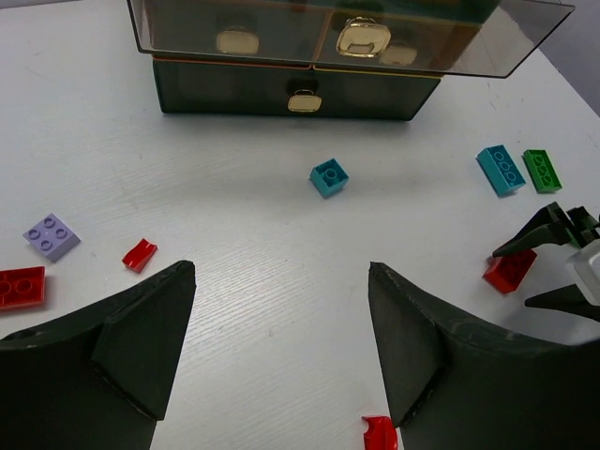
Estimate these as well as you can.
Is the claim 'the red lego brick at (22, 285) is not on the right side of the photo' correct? Yes
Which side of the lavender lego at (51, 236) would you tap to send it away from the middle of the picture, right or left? Right
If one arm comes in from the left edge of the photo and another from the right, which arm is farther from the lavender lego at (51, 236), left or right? Right
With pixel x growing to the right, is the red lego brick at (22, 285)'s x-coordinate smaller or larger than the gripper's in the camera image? Smaller
